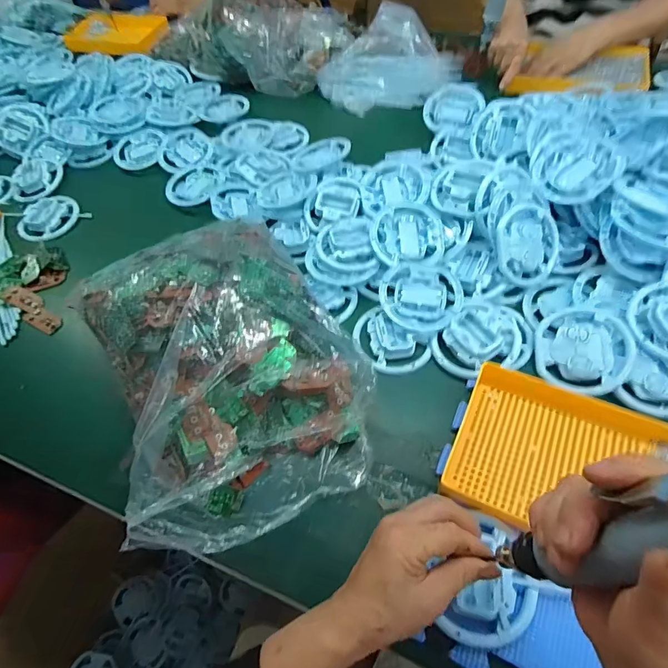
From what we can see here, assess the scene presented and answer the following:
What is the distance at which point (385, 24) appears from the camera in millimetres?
843

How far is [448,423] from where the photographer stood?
1.584ft

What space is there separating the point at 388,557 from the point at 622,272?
0.47m

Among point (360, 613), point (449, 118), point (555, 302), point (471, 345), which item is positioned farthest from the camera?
point (449, 118)

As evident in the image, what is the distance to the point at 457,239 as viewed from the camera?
59.1 centimetres

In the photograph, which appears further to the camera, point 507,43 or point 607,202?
point 507,43

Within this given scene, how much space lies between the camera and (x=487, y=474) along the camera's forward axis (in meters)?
0.43

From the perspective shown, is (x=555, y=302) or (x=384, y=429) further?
(x=555, y=302)

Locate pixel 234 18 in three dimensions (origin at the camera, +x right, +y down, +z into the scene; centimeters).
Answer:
(-20.5, -65.2, 87.1)

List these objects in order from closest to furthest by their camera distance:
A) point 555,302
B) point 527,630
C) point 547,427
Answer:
1. point 527,630
2. point 547,427
3. point 555,302

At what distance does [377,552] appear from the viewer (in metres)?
0.31

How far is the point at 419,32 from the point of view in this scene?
31.31 inches

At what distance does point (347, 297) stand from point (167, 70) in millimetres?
817

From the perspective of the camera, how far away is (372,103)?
88.6 centimetres

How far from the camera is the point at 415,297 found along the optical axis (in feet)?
1.83

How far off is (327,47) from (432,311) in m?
0.70

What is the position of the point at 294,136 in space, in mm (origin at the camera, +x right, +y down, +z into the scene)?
(-78, -393, 838)

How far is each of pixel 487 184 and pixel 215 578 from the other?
1.02 meters

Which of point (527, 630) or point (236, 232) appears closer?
point (527, 630)

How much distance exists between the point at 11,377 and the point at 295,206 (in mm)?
474

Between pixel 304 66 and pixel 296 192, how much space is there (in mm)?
406

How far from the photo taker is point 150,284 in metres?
0.49

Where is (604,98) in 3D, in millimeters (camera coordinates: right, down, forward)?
(454, -395, 705)
